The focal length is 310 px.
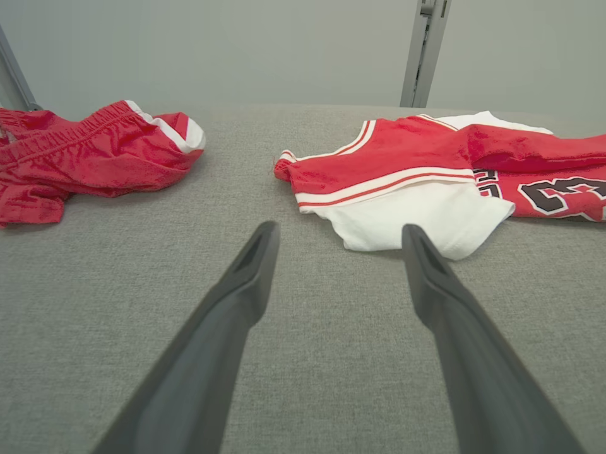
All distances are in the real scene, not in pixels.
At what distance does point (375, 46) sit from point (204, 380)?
0.831 metres

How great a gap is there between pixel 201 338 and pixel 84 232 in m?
0.234

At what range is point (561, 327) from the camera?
18.6 centimetres

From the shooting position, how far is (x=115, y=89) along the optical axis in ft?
2.673

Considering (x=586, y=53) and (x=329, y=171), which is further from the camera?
(x=586, y=53)

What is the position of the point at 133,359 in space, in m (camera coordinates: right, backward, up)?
(-0.096, -0.183, -0.075)

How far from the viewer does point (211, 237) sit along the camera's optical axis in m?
0.242

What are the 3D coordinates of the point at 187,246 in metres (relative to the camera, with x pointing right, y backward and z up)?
(-0.085, -0.236, -0.014)

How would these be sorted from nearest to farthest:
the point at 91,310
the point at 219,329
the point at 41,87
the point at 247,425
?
the point at 219,329
the point at 247,425
the point at 91,310
the point at 41,87

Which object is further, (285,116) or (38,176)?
(285,116)

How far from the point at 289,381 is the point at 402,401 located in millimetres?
63

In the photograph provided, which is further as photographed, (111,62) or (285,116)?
(111,62)

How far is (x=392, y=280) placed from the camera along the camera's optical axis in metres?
0.211

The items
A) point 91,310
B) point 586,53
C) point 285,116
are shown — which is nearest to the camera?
point 91,310

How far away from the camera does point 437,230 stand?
219mm

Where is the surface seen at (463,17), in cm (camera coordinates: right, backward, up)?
(37.4, -66.3, 49.0)

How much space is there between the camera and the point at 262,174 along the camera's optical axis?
0.302 m

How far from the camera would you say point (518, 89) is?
75.4 cm

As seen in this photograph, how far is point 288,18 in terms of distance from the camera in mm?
693

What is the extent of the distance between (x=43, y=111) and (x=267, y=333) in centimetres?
36.3

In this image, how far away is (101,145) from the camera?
25.8 centimetres

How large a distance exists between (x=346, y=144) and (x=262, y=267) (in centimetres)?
28.5

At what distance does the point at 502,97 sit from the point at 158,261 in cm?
91.9
